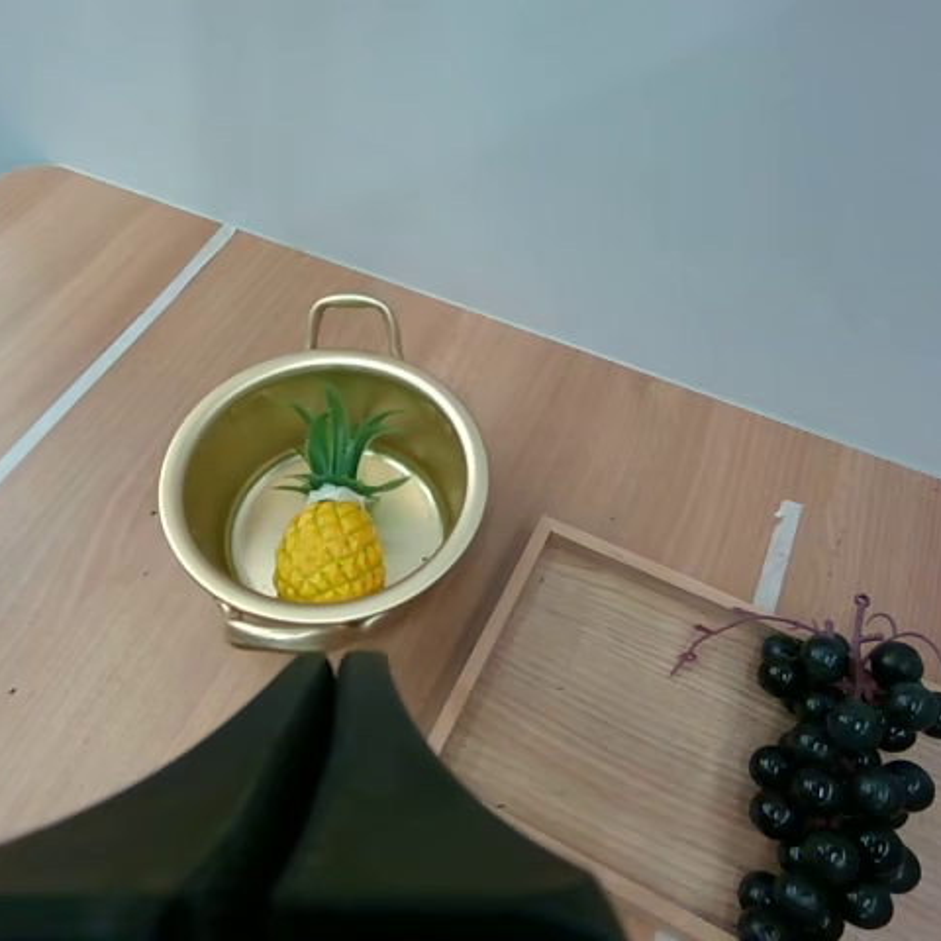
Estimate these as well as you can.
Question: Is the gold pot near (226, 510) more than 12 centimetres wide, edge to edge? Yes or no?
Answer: Yes.

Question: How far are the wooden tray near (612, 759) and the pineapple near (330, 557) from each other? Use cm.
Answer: Approx. 16.9 centimetres.

